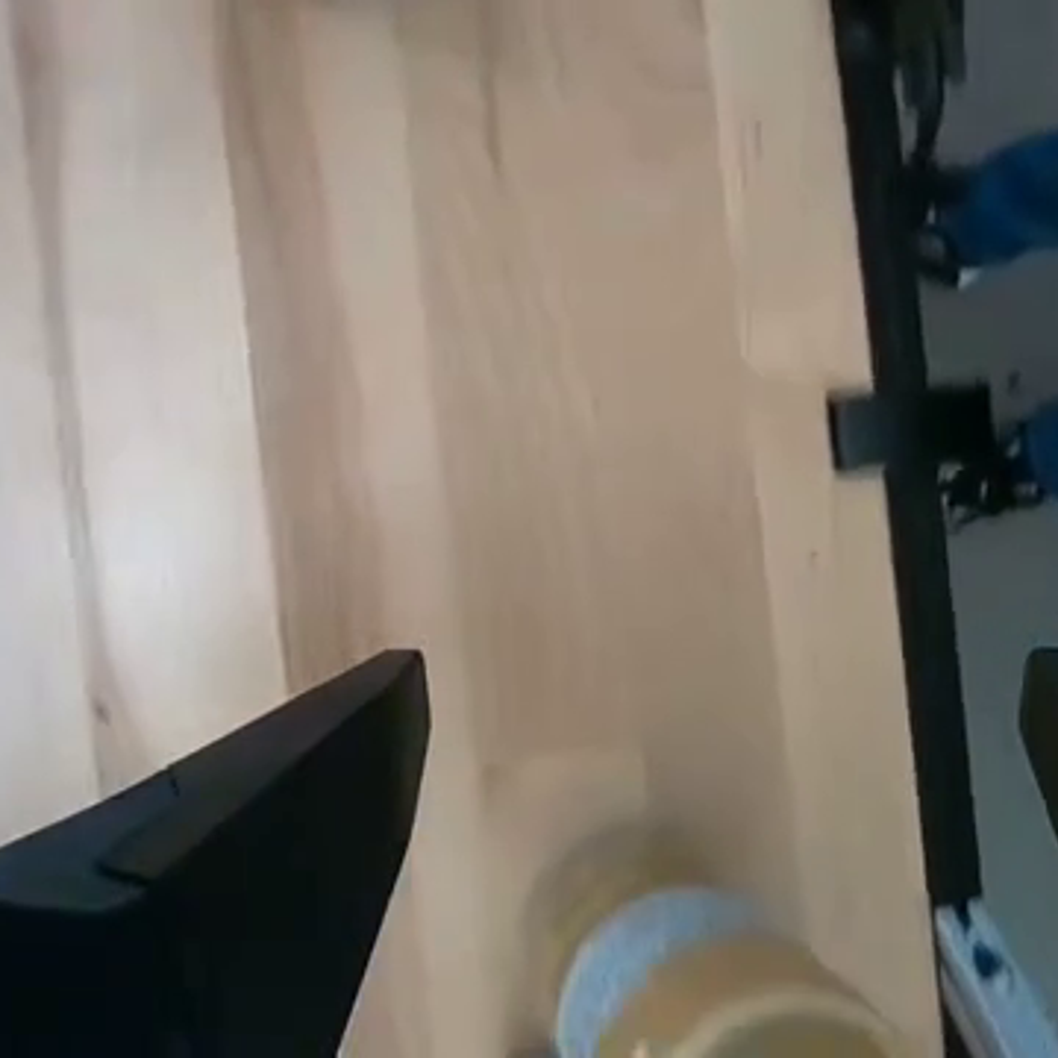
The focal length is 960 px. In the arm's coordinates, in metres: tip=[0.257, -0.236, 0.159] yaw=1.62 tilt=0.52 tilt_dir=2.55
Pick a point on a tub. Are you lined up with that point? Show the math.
Tub: pixel (697, 971)
Spot straight below the gripper: (478, 643)
Error right in the picture ≈ 0.028 m
Error up in the picture ≈ -0.060 m
Picture right, in the arm's axes = (cos(yaw), sin(yaw)) = (cos(1.62), sin(1.62)) = (-0.049, 0.999)
Picture up, in the arm's axes = (-sin(yaw), cos(yaw)) = (-0.999, -0.049)
Move = error right · picture right + error up · picture up = 0.028 · (-0.049, 0.999) + (-0.060) · (-0.999, -0.049) = (0.059, 0.031) m
Target = tip + move = (0.257, -0.236) + (0.059, 0.031) = (0.316, -0.205) m
Distance to move = √(0.059² + 0.031²) = 0.067 m
Lined up (within 0.02 m)? 0.067 ≥ 0.02, so no
